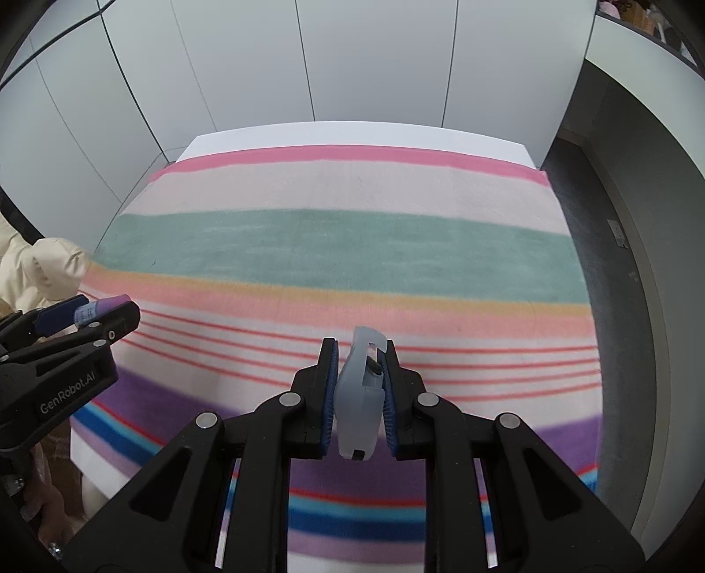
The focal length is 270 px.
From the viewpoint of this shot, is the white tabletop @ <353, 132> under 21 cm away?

No

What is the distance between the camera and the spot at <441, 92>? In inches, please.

~27.6 in

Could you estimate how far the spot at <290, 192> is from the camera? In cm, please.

~27.6 cm

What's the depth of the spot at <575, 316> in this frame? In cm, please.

~19.1 cm

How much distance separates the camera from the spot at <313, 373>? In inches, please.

~3.6 in

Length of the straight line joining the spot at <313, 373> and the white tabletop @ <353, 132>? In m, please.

~0.328 m

